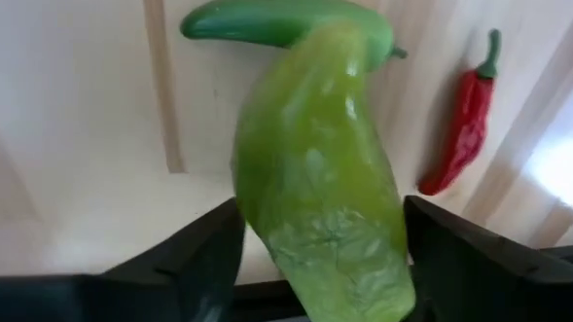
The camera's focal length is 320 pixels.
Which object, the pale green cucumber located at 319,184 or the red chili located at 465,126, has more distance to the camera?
the red chili
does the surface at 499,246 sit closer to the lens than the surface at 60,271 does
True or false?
true
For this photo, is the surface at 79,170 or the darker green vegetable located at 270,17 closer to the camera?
the darker green vegetable located at 270,17
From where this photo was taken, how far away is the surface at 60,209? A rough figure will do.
11 cm
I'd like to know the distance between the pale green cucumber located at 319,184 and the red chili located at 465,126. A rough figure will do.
7 cm
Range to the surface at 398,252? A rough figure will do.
9 cm
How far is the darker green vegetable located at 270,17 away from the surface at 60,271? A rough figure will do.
13 cm
